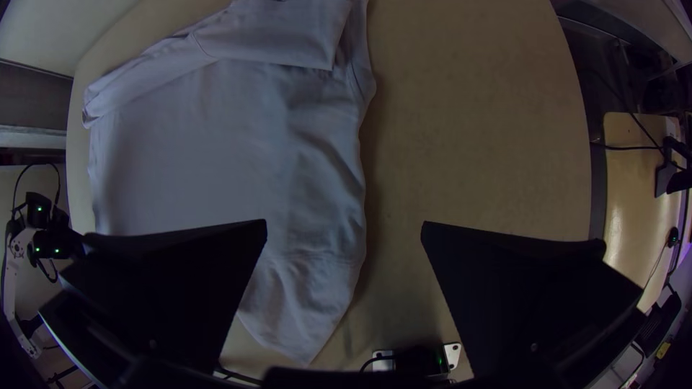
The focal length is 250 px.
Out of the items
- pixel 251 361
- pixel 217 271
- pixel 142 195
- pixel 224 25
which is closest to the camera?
pixel 217 271

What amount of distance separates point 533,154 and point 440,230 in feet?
0.73

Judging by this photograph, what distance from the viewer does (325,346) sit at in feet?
0.85

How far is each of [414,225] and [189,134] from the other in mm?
300

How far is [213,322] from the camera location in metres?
0.06

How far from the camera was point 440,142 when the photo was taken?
24.1cm

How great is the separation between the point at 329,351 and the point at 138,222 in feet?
1.20

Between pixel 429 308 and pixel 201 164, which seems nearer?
pixel 429 308

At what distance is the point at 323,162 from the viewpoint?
247mm

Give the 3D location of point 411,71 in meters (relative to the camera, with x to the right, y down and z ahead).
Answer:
(0.071, -0.099, 0.245)

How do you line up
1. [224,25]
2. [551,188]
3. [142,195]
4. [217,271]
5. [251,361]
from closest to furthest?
[217,271], [551,188], [224,25], [251,361], [142,195]

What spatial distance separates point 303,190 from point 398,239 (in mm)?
113

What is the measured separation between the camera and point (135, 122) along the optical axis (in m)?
0.30

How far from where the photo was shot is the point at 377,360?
0.769 ft

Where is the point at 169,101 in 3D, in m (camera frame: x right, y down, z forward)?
(-0.259, -0.092, 0.290)

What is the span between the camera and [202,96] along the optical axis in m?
0.28

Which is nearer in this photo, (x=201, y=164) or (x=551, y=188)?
(x=551, y=188)

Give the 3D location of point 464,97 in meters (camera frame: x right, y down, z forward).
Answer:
(0.128, -0.072, 0.237)

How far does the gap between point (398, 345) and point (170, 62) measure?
0.49m

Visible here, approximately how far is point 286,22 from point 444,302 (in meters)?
0.37

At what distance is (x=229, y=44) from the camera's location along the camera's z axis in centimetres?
25.3

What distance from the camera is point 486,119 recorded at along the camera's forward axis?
23.3 cm

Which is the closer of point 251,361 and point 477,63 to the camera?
point 477,63
